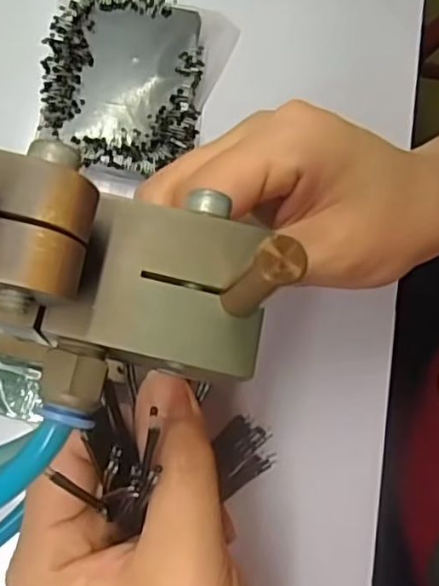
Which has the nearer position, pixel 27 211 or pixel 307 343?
pixel 27 211

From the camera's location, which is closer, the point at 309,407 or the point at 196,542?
the point at 196,542

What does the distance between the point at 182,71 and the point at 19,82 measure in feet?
0.469

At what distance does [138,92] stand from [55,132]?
42mm

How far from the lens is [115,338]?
116 millimetres

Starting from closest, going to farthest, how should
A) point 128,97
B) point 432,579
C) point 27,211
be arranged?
point 27,211 < point 128,97 < point 432,579

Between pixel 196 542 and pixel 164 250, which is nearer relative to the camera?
pixel 164 250

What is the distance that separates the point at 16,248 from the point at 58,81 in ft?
0.644

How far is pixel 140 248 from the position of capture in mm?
120

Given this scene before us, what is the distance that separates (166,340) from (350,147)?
0.111 m

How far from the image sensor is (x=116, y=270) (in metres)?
0.119

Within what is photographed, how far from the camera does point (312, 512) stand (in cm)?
28.1

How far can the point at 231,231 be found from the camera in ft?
0.408

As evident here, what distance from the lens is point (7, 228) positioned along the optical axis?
3.77 inches

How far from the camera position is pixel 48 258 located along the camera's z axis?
0.320 feet

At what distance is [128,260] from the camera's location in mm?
120

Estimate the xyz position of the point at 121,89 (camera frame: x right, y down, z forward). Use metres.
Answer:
(-0.045, -0.093, 0.273)

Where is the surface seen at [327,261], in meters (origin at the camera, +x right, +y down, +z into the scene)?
(0.033, -0.011, 0.207)

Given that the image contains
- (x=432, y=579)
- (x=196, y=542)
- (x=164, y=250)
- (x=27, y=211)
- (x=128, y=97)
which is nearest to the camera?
(x=27, y=211)

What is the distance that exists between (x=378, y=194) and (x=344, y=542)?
0.151 meters

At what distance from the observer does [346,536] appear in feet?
0.915

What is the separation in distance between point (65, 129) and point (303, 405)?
0.160 m

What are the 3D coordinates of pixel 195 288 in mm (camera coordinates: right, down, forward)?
(-5, -1, 121)
